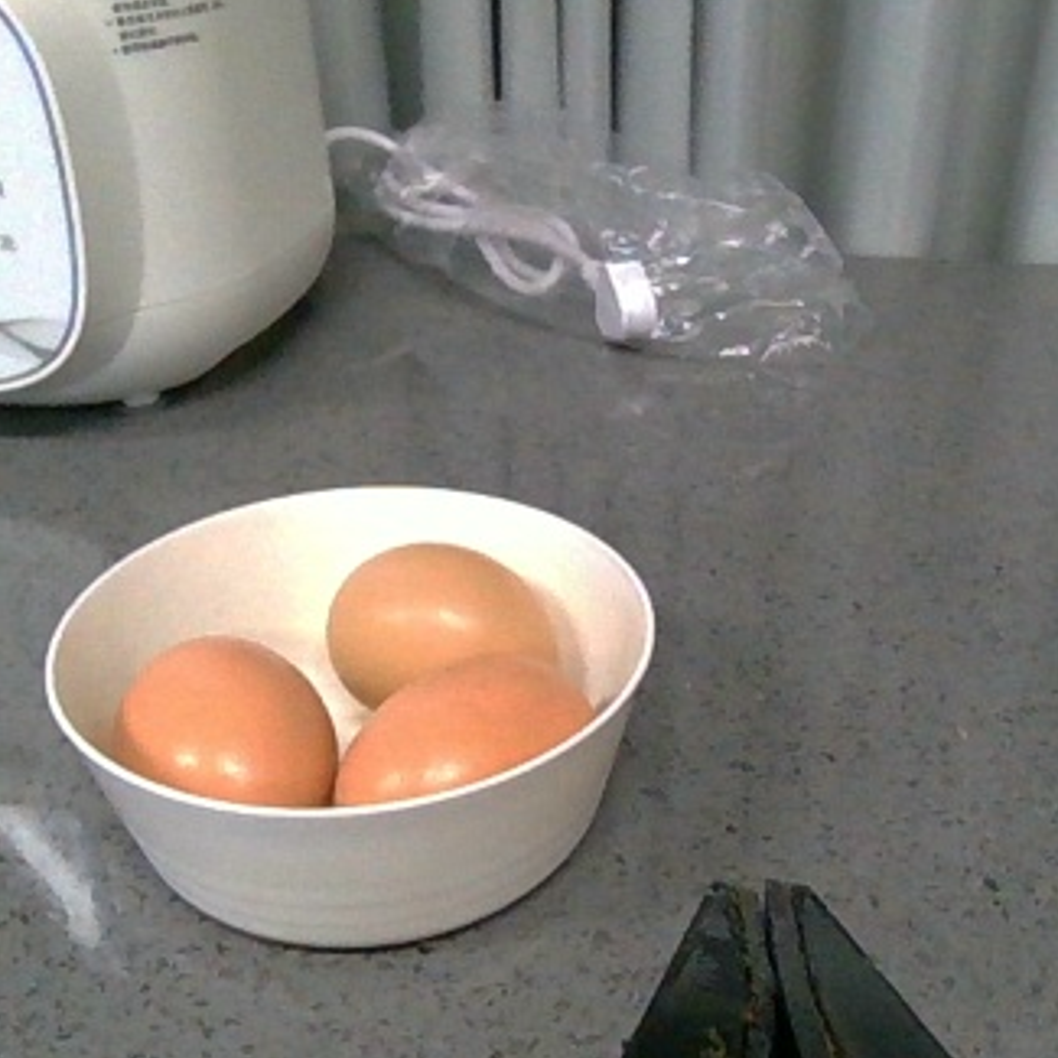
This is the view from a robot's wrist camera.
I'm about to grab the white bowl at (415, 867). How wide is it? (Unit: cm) 10.5 cm
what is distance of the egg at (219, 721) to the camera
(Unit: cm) 24.3 cm
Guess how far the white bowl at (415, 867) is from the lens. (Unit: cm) 22.7 cm
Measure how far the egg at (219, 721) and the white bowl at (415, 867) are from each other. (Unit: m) 0.049 m
